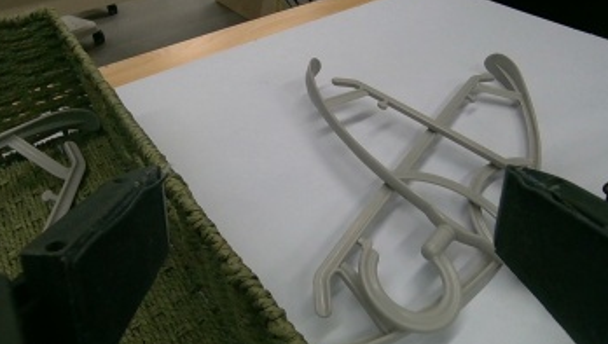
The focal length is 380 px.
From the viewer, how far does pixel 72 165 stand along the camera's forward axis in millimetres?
299

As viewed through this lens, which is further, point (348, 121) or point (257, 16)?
point (257, 16)

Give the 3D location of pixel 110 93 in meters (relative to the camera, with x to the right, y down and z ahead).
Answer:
(-0.106, -0.043, 0.203)

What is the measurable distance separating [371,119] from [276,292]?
0.206m

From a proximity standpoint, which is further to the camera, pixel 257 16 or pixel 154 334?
pixel 257 16

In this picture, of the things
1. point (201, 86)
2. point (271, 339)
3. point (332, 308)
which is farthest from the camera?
point (201, 86)

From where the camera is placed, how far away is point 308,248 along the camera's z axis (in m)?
0.274

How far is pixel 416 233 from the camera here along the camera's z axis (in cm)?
28.7

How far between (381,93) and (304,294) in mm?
231

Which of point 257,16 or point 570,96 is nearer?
point 570,96

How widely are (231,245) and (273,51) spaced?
29.2 cm

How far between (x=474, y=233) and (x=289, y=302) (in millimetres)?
144

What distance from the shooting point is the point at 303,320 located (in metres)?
0.237

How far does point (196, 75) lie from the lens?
0.432 m

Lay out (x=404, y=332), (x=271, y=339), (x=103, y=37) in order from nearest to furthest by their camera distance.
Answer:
(x=271, y=339) < (x=404, y=332) < (x=103, y=37)

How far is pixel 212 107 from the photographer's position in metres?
0.390

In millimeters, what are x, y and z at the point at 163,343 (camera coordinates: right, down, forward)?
(-82, 99, 220)

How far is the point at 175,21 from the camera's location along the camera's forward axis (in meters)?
1.882

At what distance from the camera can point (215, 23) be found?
1882mm

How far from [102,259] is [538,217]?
0.087 m

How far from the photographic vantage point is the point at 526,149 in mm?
359

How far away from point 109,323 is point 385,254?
22.7 cm

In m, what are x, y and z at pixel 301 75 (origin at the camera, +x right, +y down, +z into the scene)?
(-0.003, -0.112, 0.439)
